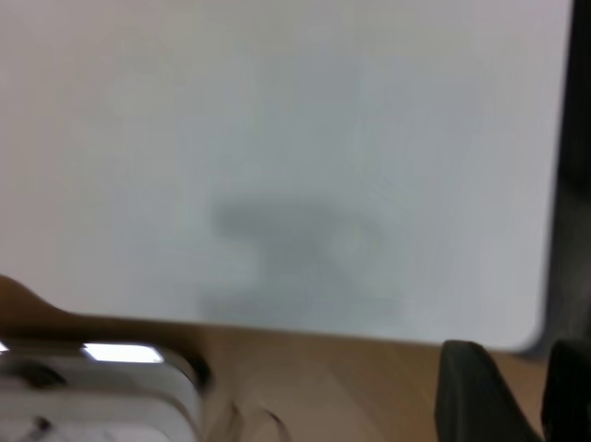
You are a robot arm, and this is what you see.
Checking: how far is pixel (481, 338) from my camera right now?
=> approximately 49.3 centimeters
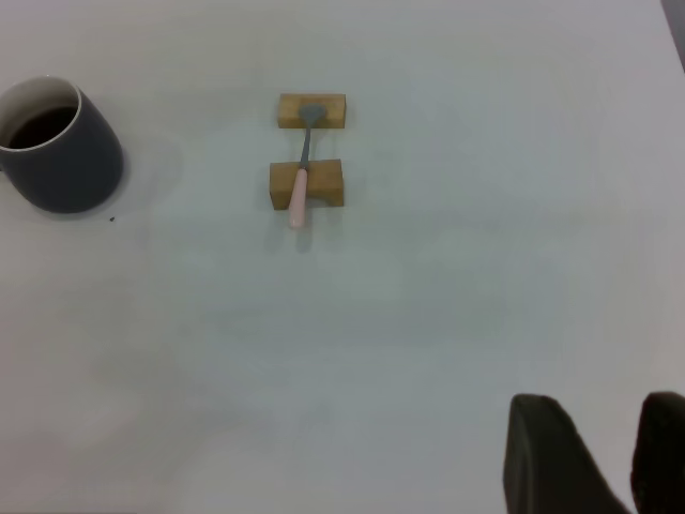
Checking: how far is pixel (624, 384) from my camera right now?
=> approximately 46.7 centimeters
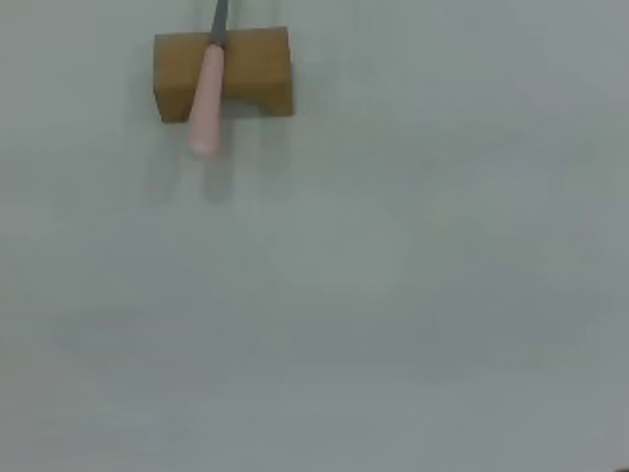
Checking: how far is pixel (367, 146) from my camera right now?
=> approximately 54.7 centimeters
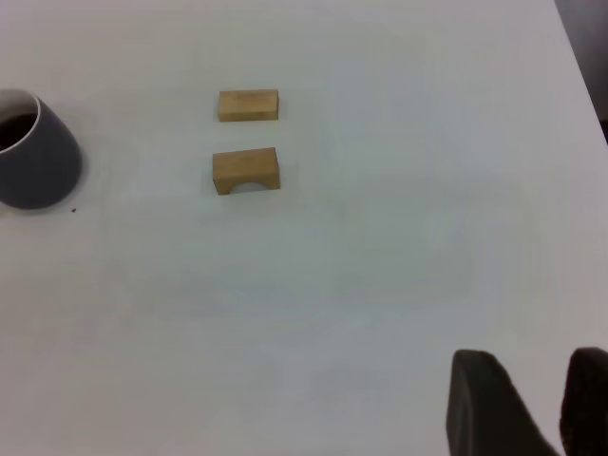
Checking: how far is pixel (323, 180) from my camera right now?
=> approximately 55.7 centimeters
